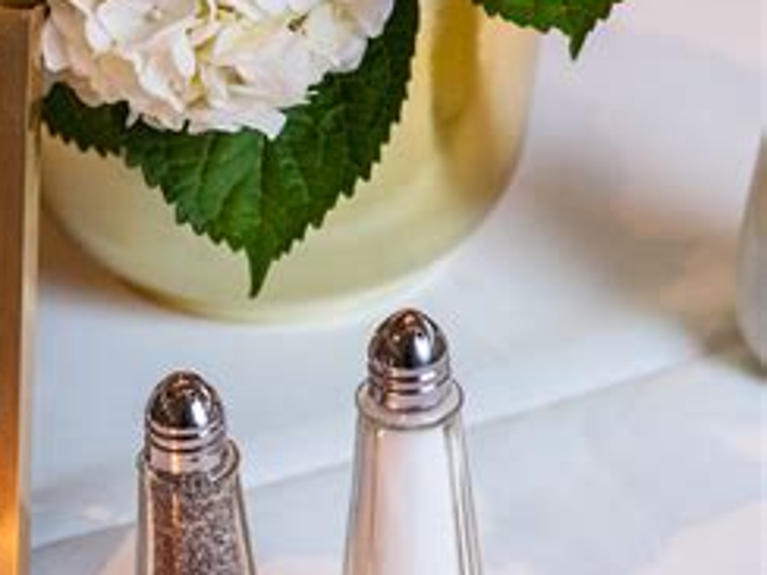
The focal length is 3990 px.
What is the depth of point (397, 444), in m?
0.87
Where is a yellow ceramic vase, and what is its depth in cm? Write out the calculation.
Position in the image: (366, 224)
Opposite edges: (121, 274), (529, 98)
Apparent span = √((529 - 121)² + (274 - 98)²) = 444 px
Actual span ≈ 11.4 cm
Distance = focal length · actual span / apparent span = 3990 · 11.4 / 444 = 102.4 cm
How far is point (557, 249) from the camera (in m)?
1.06
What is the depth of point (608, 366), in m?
1.02
